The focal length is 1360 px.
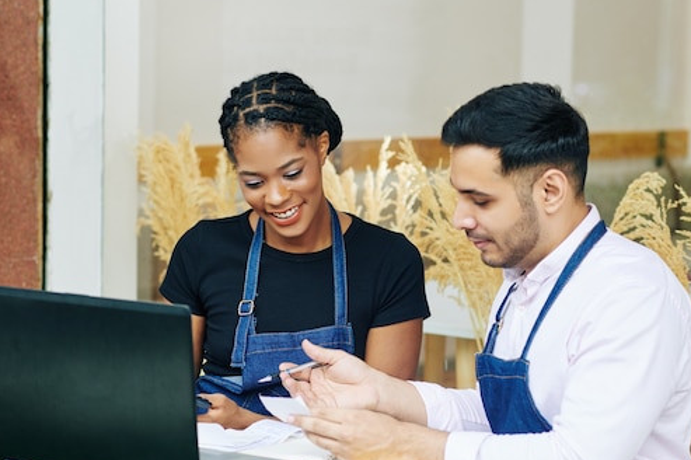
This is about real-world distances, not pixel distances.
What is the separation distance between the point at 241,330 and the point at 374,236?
14.6 inches

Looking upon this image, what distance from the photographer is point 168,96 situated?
431 centimetres

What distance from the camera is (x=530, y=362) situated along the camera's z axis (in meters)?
2.27

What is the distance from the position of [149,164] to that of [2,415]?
7.35 feet

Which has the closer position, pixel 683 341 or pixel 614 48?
pixel 683 341

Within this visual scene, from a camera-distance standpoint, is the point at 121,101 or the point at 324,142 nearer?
the point at 324,142

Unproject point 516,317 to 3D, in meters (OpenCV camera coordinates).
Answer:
(0.30, 0.15, 2.38)

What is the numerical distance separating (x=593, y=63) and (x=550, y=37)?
0.15 metres

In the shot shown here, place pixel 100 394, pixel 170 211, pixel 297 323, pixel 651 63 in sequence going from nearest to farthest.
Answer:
pixel 100 394 < pixel 297 323 < pixel 651 63 < pixel 170 211

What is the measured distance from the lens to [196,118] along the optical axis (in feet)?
14.1

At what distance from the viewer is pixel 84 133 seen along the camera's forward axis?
4248 mm

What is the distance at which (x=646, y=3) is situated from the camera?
3.60m

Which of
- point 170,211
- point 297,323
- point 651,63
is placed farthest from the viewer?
point 170,211

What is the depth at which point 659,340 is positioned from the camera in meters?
2.08

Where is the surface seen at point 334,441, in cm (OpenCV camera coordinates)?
(-2, 34, 219)

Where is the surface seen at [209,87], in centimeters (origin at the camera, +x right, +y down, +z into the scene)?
(-42, -44, 426)

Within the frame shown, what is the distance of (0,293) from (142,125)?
2.28 m

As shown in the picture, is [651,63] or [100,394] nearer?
[100,394]

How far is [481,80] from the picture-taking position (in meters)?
3.84

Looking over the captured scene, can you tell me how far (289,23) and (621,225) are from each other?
123 cm

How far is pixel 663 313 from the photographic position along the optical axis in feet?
6.92

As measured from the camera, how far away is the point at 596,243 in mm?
2278

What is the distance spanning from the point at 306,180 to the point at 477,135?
709 mm
